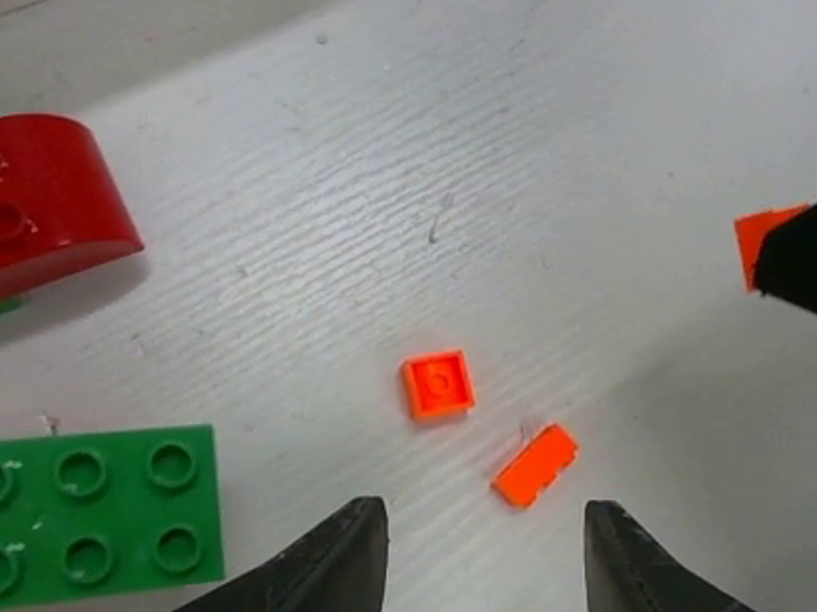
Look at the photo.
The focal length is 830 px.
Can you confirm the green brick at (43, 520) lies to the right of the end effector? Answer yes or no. no
